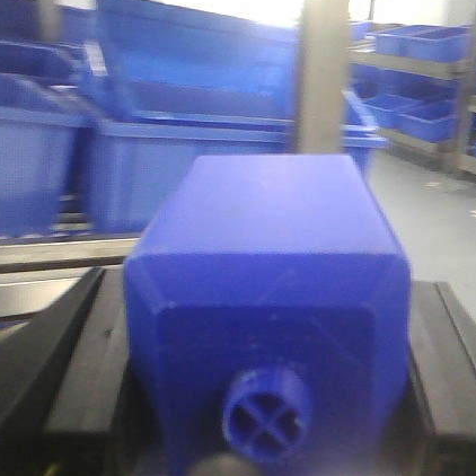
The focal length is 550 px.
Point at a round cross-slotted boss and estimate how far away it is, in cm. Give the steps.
Location: (269, 405)
Edges: (266, 369), (266, 461)
Size in pixels = 461 − 369 = 92 px
True size ≈ 1.3 cm
Depth = focal length × true size ÷ size in pixels = 550 × 1.3 ÷ 92 = 7.8 cm
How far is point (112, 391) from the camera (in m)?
0.078
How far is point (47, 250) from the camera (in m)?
0.707
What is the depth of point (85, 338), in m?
0.089
